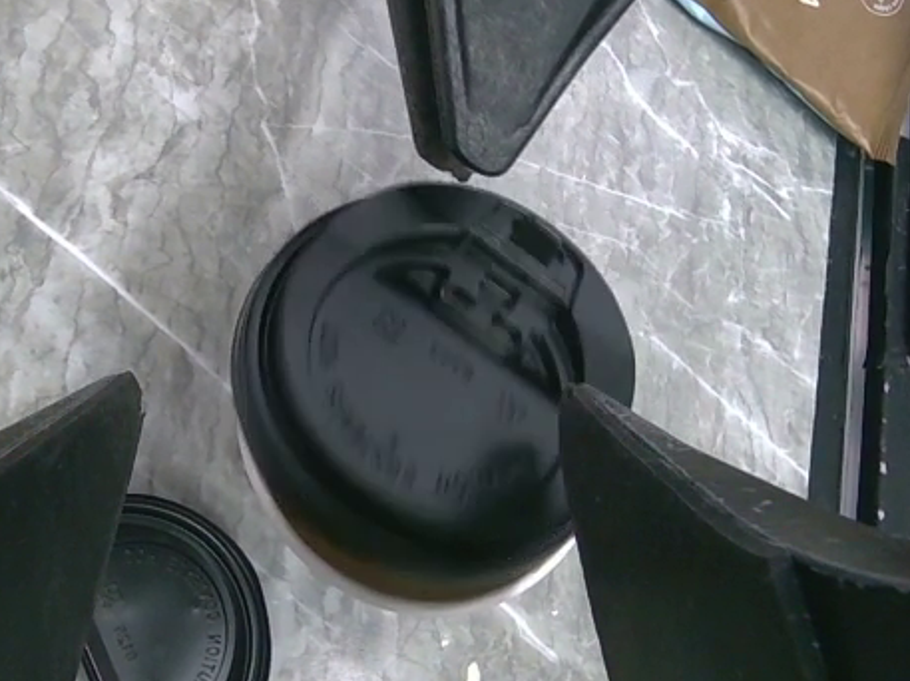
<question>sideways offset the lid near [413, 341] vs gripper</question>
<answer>right 1.3 cm</answer>
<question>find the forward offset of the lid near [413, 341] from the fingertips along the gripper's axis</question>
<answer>1.3 cm</answer>
